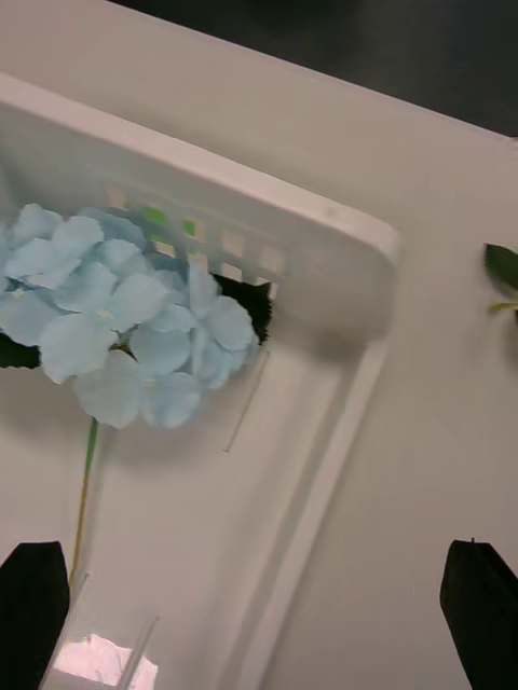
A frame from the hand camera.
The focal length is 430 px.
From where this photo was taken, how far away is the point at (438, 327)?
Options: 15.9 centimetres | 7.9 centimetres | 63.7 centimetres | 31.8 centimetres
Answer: 31.8 centimetres
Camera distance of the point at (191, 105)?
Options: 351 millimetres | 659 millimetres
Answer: 351 millimetres
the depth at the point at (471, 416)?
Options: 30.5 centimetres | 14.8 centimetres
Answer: 30.5 centimetres
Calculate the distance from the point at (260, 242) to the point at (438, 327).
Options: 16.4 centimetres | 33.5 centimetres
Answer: 16.4 centimetres
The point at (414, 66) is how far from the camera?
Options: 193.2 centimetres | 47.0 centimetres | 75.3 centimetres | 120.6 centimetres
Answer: 120.6 centimetres
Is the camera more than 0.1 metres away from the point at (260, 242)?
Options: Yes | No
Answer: Yes
